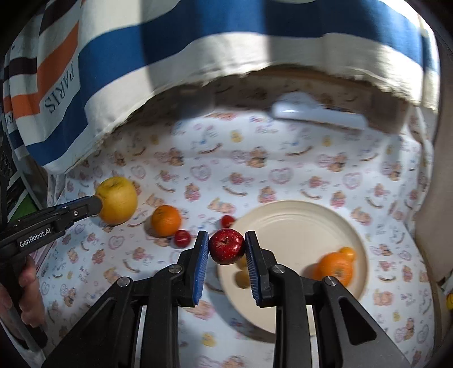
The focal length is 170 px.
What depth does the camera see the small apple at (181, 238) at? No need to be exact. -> 23 cm
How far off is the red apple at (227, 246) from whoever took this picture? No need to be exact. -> 11 cm
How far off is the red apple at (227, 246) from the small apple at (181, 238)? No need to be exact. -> 14 cm
